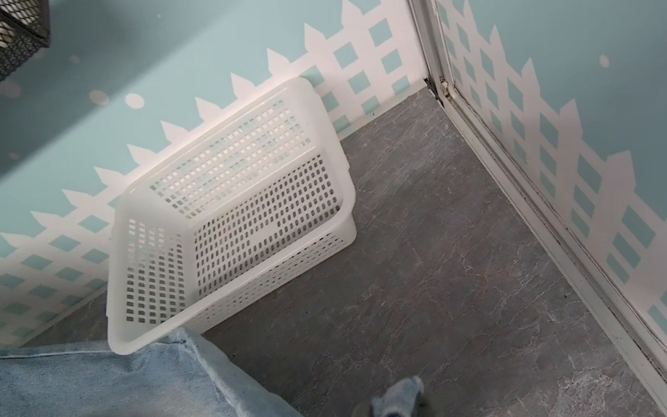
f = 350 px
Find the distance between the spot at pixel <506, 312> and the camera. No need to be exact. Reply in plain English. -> The camera sees the spot at pixel <506, 312> at a depth of 36 cm.
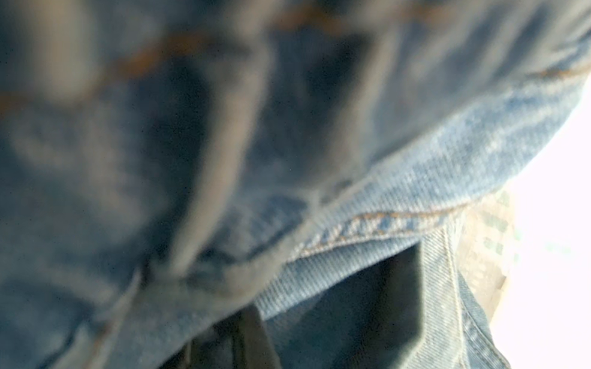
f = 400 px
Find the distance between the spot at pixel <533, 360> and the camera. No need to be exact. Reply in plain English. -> The camera sees the spot at pixel <533, 360> at a depth of 51 cm.
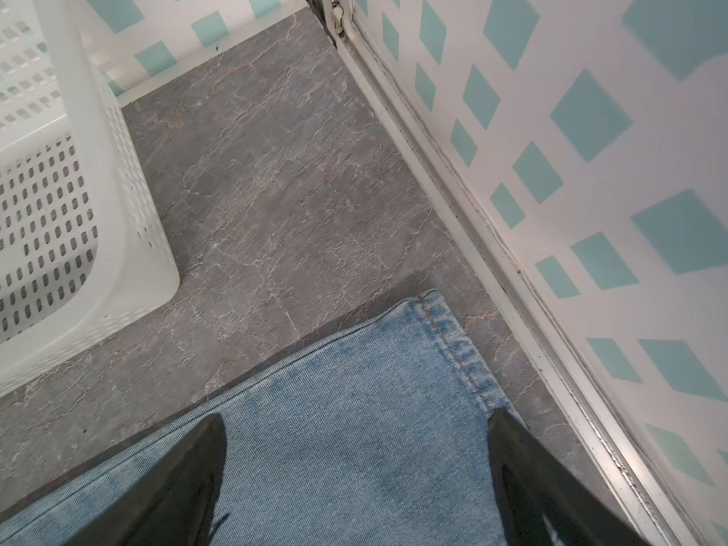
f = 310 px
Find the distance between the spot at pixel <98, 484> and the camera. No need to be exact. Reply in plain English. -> The camera sees the spot at pixel <98, 484> at a depth of 21 cm.
